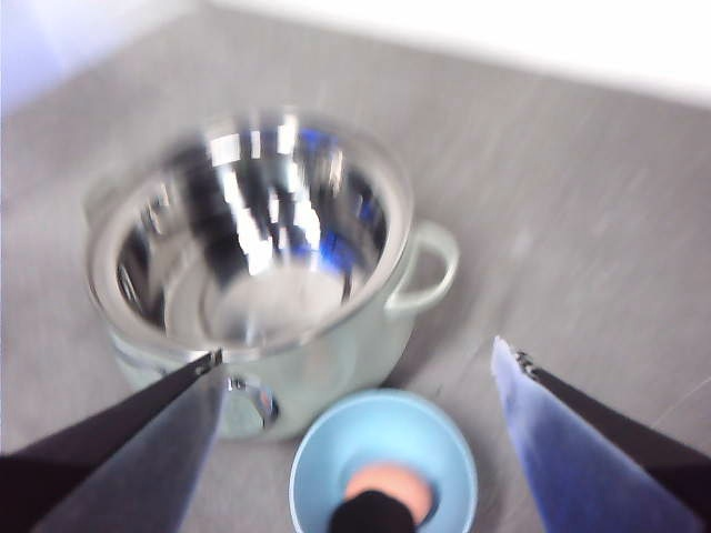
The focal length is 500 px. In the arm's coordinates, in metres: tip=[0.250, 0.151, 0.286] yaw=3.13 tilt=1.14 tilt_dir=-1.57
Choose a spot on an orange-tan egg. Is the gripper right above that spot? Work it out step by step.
Orange-tan egg: pixel (389, 484)
Where the gripper would land: below the picture
Gap right in the picture ≈ 0.011 m
Gap up in the picture ≈ 0.055 m
Picture right, in the arm's axes = (cos(yaw), sin(yaw)) = (cos(3.13), sin(3.13)) = (-1.000, 0.012)
Picture up, in the arm's axes = (-sin(yaw), cos(yaw)) = (-0.012, -1.000)
Move = gap right × picture right + gap up × picture up = 0.011 × (-1.000, 0.012) + 0.055 × (-0.012, -1.000) = (-0.012, -0.055) m
Goal = tip + move = (0.250, 0.151) + (-0.012, -0.055) = (0.238, 0.096) m
Distance to move = √((-0.012)² + (-0.055)²) = 0.056 m
Lined up (within 0.02 m)? 0.056 ≥ 0.02, so no
